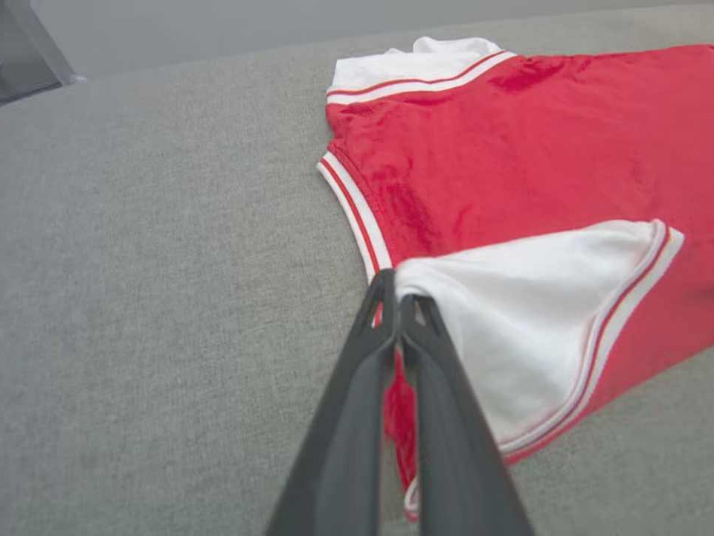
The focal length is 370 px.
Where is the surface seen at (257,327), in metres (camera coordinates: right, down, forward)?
(-0.048, 0.029, 0.180)

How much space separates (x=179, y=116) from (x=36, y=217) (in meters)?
0.112

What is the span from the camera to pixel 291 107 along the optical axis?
0.876 feet

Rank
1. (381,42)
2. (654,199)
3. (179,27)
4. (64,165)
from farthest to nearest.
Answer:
(179,27) > (381,42) > (64,165) > (654,199)

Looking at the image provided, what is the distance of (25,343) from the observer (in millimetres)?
182

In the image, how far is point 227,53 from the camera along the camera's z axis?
0.519 metres

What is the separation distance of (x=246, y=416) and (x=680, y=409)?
7.79 inches

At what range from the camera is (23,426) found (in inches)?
6.39

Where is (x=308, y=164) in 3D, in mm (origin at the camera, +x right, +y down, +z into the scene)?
(-31, -67, 233)

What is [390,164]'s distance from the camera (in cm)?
21.8

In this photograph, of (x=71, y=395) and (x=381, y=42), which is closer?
(x=71, y=395)

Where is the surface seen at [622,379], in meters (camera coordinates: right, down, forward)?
(0.126, 0.053, 0.162)

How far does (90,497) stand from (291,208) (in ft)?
0.520

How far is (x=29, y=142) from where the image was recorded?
0.879 ft

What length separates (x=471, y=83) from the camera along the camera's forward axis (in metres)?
0.258

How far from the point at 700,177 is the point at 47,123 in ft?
1.553

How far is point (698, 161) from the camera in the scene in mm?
225

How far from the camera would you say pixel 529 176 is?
21.7 cm

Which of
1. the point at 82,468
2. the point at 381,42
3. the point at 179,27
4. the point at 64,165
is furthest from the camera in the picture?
the point at 179,27

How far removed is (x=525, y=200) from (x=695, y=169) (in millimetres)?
132

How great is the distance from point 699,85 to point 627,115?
98mm

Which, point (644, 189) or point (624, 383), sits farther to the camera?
point (644, 189)

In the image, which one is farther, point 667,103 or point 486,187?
point 667,103
